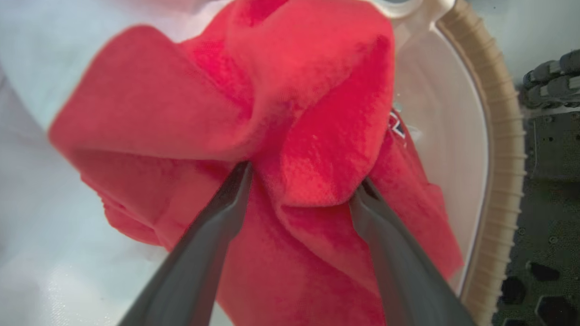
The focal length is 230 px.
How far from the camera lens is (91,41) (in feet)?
0.366

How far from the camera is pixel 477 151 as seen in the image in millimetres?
99

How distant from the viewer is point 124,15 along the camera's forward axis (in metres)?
0.112

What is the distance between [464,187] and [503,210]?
1.8cm

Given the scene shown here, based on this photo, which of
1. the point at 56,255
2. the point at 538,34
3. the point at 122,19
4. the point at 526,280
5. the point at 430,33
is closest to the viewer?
the point at 430,33

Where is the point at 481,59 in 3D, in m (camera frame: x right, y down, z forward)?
(0.077, -0.042, 0.086)

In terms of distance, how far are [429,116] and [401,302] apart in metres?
0.095

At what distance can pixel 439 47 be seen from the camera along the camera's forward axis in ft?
0.305

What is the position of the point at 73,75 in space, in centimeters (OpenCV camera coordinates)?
(-11.5, -4.7, 11.5)

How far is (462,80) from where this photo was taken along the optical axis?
0.317 ft

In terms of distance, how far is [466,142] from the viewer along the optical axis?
103 mm

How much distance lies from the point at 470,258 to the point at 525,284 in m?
0.181

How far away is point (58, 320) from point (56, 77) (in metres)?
0.147

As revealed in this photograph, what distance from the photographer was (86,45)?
0.111 m

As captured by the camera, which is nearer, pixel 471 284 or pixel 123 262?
pixel 471 284

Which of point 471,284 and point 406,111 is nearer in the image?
point 471,284

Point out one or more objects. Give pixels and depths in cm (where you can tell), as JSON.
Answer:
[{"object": "basket", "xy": [501, 159], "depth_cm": 9.0}, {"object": "clothing", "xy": [296, 88]}]

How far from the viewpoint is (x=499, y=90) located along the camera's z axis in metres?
0.086
